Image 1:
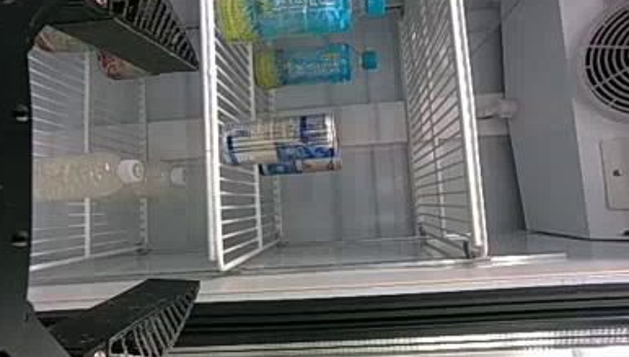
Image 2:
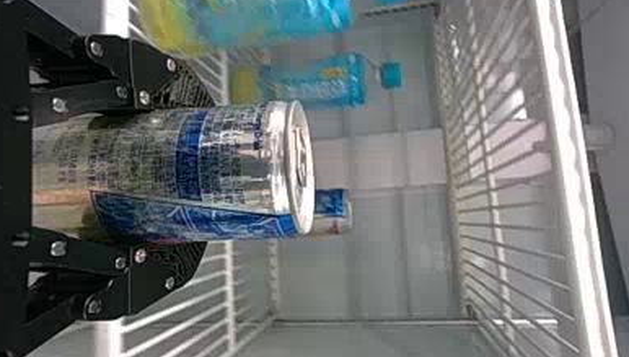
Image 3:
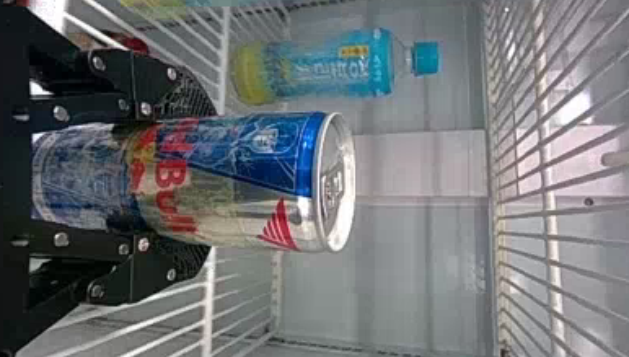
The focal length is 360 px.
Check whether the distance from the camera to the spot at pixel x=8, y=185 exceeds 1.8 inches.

yes

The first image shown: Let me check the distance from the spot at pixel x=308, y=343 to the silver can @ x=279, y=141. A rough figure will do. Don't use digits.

nine inches

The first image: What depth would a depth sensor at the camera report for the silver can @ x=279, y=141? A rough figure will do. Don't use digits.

sixteen inches

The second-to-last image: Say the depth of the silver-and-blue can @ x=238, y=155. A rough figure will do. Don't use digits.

five inches

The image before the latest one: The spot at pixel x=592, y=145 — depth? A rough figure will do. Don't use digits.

seventeen inches

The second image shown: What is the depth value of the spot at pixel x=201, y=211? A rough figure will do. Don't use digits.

five inches

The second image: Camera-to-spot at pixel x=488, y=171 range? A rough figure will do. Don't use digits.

thirteen inches

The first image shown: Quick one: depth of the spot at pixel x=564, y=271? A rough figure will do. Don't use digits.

twelve inches

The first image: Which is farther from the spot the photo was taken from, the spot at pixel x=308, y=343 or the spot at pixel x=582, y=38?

the spot at pixel x=582, y=38

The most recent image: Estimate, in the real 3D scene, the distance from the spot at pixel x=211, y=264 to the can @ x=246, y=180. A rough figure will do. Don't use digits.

nine inches

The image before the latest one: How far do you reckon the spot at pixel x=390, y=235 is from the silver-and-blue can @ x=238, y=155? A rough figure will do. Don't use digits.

eighteen inches

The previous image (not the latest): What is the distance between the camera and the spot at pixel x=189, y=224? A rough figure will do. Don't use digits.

five inches

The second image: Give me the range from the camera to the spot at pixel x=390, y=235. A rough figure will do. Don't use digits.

twenty-one inches

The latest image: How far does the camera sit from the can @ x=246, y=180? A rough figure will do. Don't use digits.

five inches

